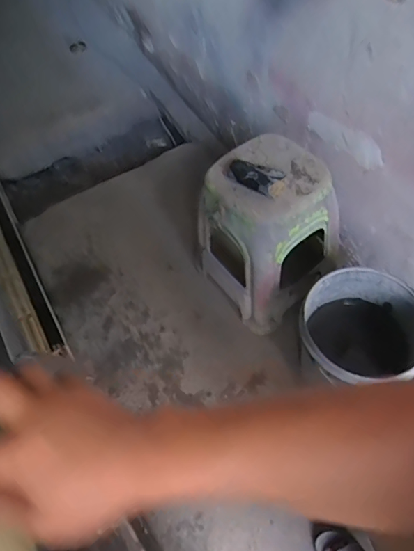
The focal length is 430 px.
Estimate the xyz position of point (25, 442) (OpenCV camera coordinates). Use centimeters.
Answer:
(-10.9, 10.1, 25.7)

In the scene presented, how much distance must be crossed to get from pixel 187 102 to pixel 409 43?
151.7 cm

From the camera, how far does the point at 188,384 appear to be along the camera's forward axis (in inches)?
57.15

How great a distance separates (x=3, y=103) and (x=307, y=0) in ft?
5.70

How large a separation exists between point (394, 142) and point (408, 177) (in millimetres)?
103

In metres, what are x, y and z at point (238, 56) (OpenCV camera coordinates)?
(0.111, -0.784, 1.518)

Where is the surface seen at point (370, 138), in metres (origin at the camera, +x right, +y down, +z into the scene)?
(0.448, -0.375, 1.167)

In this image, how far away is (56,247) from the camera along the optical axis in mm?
1734

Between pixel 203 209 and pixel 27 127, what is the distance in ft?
4.68

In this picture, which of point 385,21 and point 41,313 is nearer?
point 385,21

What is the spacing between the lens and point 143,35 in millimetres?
2281

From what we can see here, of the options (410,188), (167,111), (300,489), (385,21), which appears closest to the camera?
(300,489)

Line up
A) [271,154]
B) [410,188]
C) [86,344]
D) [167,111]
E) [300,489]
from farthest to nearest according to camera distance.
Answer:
[167,111] → [86,344] → [271,154] → [410,188] → [300,489]

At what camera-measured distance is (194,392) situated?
1.44 meters

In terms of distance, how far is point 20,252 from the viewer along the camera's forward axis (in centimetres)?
132.3

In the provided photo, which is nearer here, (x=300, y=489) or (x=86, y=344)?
(x=300, y=489)

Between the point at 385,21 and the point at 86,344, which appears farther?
the point at 86,344

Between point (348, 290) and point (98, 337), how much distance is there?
866 millimetres

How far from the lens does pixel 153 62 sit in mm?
2350

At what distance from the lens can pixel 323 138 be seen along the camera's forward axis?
133.2 centimetres

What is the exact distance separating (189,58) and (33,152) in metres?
0.97

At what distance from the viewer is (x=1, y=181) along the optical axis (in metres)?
2.22

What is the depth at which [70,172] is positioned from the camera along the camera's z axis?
2.37 m
